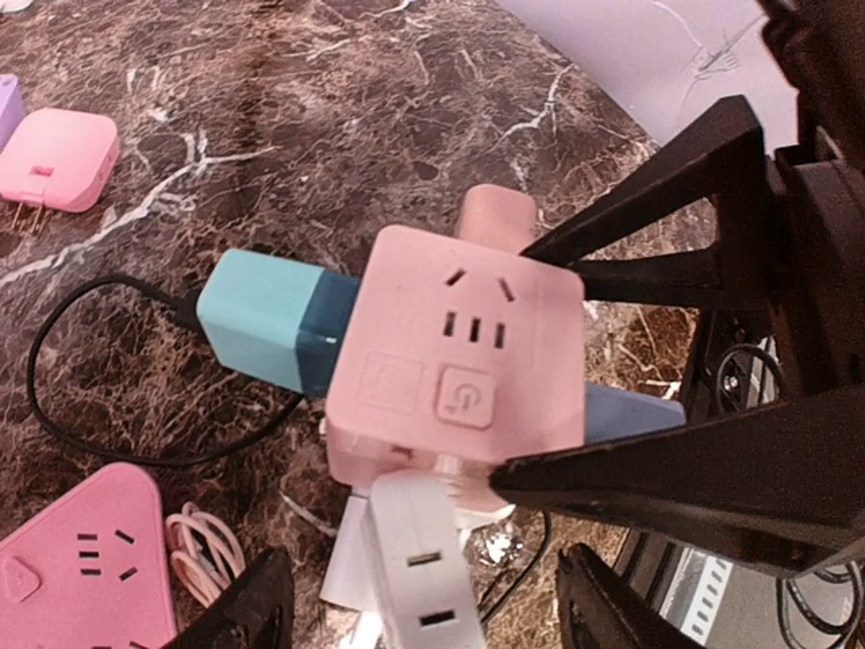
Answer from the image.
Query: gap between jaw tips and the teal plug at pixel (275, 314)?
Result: 76 millimetres
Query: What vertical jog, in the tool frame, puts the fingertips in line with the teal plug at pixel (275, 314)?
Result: 41 millimetres up
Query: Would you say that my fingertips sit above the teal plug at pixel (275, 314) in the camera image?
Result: no
